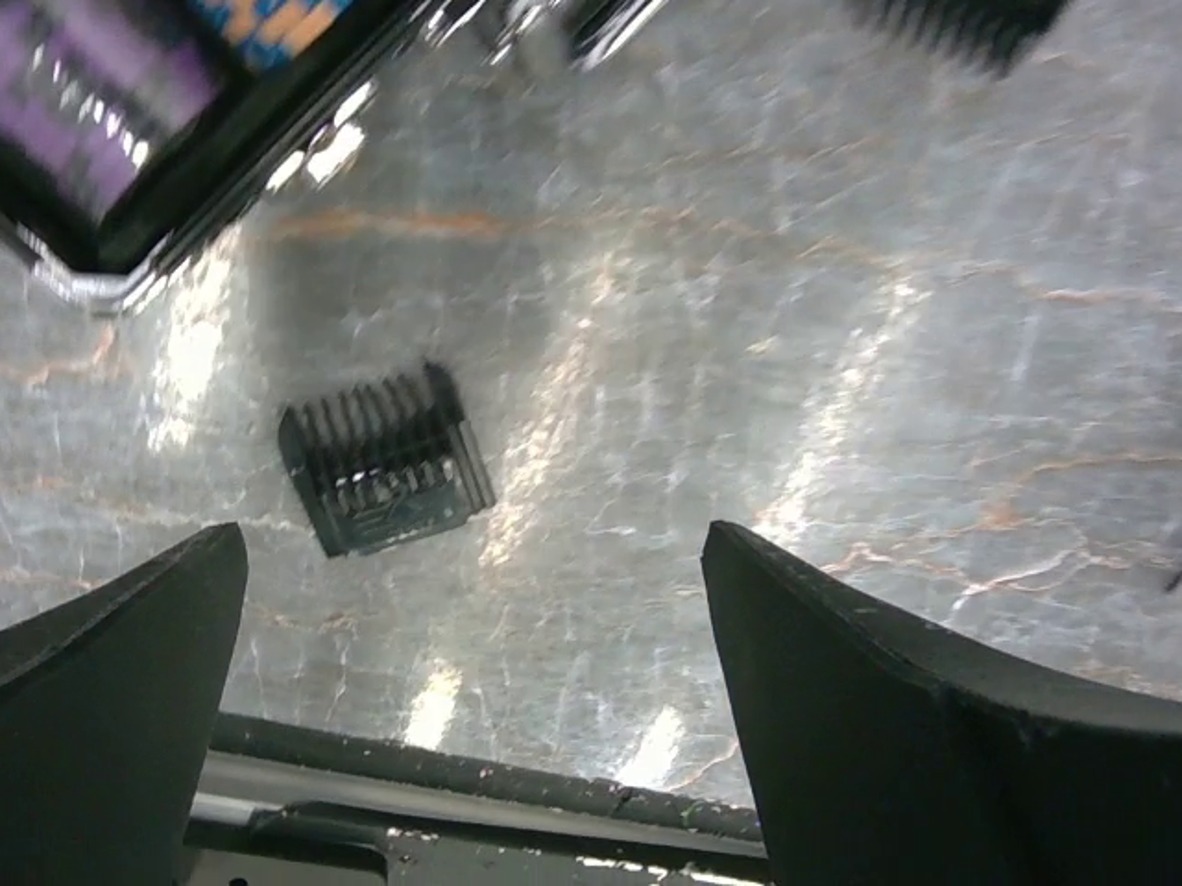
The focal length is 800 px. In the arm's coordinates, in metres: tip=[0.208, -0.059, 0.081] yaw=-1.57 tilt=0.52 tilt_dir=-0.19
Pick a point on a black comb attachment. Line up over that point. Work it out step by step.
Black comb attachment: at (381, 453)
Going straight down, the gripper lands at: (446, 419)
Error right in the image ≈ -0.018 m
Error up in the image ≈ -0.008 m
Image right, in the arm's axes = (cos(yaw), sin(yaw)) = (cos(-1.57), sin(-1.57)) = (0.001, -1.000)
Image up, in the arm's axes = (-sin(yaw), cos(yaw)) = (1.000, 0.001)
Move = error right × image right + error up × image up = -0.018 × (0.001, -1.000) + (-0.008) × (1.000, 0.001) = (-0.008, 0.018) m
Target = tip + move = (0.208, -0.059) + (-0.008, 0.018) = (0.200, -0.041) m
Distance to move = √((-0.008)² + 0.018²) = 0.01970 m
Lined up already (within 0.02 m)? 0.01970 < 0.02, so yes
